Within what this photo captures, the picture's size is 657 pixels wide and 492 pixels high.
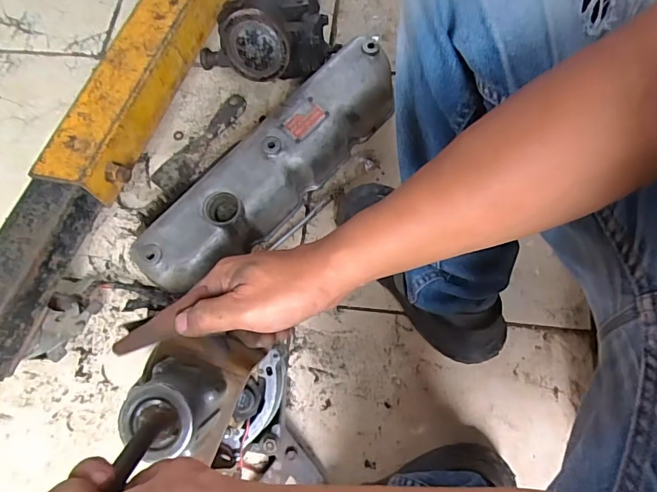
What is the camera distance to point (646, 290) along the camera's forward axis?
295 millimetres

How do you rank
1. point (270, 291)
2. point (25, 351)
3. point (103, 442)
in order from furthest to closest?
1. point (103, 442)
2. point (25, 351)
3. point (270, 291)

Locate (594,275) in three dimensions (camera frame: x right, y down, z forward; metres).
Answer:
(0.198, 0.022, 0.338)

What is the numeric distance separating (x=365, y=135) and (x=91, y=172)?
387mm

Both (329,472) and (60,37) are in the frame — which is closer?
(329,472)

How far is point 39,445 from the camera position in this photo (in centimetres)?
57.3

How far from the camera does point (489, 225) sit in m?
0.290

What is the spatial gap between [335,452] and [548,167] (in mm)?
445

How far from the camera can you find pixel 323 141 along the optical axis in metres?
0.646

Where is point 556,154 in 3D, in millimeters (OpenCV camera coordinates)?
(131, -53, 261)

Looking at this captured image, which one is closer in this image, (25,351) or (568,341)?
(25,351)

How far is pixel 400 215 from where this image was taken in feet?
0.972

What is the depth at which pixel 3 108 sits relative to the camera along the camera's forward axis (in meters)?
0.733

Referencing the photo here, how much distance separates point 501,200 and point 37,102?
2.540ft

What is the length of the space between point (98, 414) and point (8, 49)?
63.6cm

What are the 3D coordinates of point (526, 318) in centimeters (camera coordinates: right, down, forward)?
(26.5, 9.7, 60.9)

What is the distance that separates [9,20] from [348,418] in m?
0.875

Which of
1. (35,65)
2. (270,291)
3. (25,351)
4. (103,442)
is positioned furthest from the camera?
(35,65)

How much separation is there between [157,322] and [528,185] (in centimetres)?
27.1

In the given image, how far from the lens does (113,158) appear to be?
56.0 cm

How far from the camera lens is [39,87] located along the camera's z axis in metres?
0.753

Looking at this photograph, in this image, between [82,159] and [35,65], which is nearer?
[82,159]

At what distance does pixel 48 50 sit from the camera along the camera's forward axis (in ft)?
2.542
